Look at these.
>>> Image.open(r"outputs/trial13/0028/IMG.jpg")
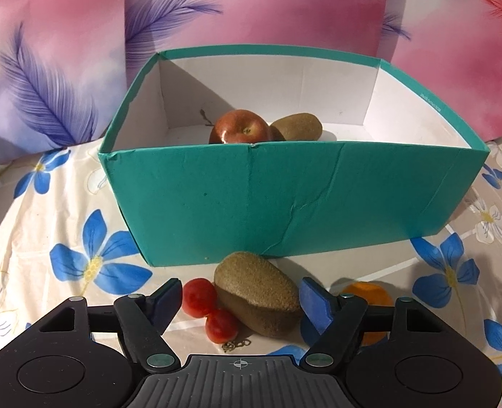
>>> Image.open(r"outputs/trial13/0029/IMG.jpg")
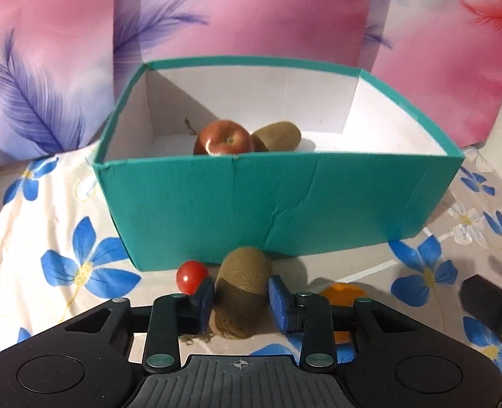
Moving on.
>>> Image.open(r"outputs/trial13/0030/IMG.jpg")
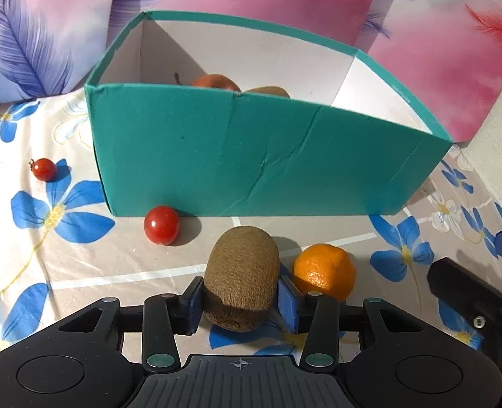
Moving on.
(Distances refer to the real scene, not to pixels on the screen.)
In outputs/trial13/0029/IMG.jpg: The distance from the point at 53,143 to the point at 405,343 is 409 millimetres.
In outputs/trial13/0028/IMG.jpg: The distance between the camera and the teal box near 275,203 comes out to 158 millimetres.
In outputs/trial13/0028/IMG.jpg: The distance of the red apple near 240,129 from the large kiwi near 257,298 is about 154 millimetres.
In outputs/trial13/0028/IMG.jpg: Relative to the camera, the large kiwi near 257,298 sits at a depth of 150 millimetres.
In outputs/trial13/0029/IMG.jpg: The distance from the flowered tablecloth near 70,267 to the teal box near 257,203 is 173 millimetres.
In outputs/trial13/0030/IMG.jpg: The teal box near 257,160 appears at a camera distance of 167 millimetres.
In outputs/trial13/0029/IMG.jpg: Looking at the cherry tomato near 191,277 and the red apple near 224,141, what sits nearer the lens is the cherry tomato.
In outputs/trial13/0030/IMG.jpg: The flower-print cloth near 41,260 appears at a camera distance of 147 millimetres.
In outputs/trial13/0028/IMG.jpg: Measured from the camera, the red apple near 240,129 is 242 millimetres away.
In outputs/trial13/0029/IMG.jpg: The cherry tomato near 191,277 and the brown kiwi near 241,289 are 42 millimetres apart.
